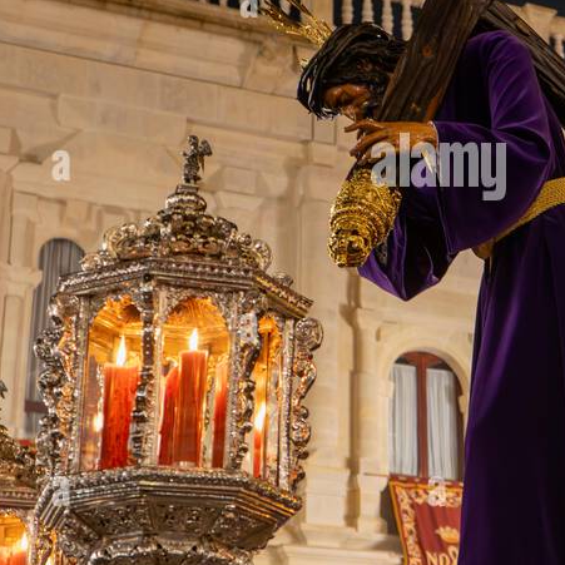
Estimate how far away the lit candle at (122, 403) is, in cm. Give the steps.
Edges: (123, 337), (115, 468)
Physical size ≈ 33.6 cm
Size in pixels = √((123 - 115)² + (468 - 337)²) = 131 px
Focal length ≈ 1560 px
Depth = focal length · physical size / size in pixels = 1560 · 33.6 / 131 = 400.1 cm
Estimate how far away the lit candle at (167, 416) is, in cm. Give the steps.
Edges: (171, 368), (166, 466)
Physical size ≈ 23.8 cm
Size in pixels = √((171 - 166)² + (466 - 368)²) = 98 px
Depth = focal length · physical size / size in pixels = 1560 · 23.8 / 98 = 378.9 cm
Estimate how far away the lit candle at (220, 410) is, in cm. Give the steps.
Edges: (223, 364), (217, 468)
Physical size ≈ 25.3 cm
Size in pixels = √((223 - 217)² + (468 - 364)²) = 104 px
Depth = focal length · physical size / size in pixels = 1560 · 25.3 / 104 = 379.5 cm
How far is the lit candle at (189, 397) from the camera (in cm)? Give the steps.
Edges: (195, 329), (185, 464)
Physical size ≈ 33.3 cm
Size in pixels = √((195 - 185)² + (464 - 329)²) = 135 px
Depth = focal length · physical size / size in pixels = 1560 · 33.3 / 135 = 384.8 cm
